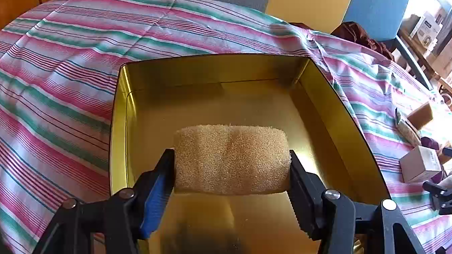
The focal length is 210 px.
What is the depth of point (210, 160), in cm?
9.9
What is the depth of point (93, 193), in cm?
16.9
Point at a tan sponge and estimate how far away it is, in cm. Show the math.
Pixel: (232, 159)
Endpoints: (174, 158), (290, 162)
Apparent span = √((290 − 174)² + (162 − 158)²) = 116 px
Real span ≈ 5.9 cm
Depth = focal length × real span / apparent span = 210 × 5.9 / 116 = 10.7 cm
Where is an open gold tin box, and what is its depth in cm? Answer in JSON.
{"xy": [331, 105], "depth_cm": 26.8}
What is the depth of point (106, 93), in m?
0.26
